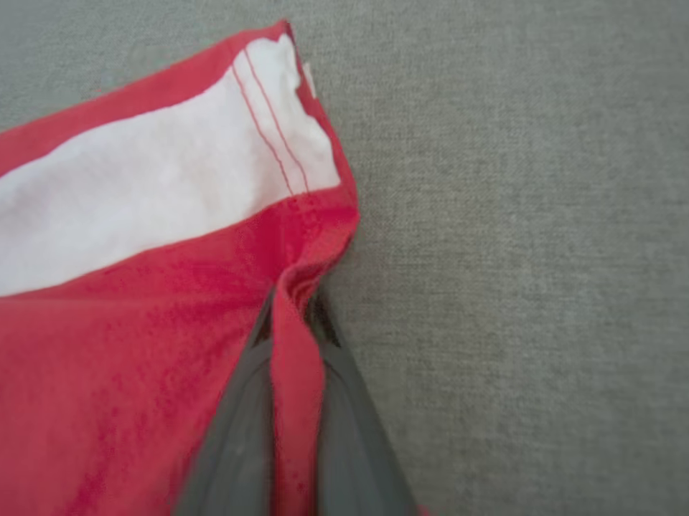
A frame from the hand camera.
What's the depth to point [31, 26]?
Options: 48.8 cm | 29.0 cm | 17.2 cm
17.2 cm

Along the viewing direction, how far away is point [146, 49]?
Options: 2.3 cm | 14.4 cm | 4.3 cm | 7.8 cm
14.4 cm

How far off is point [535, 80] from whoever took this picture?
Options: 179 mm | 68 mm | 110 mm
110 mm

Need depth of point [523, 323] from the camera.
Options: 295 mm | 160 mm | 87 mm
87 mm

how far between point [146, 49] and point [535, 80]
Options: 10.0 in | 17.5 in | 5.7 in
5.7 in

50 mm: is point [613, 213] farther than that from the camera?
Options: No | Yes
Yes

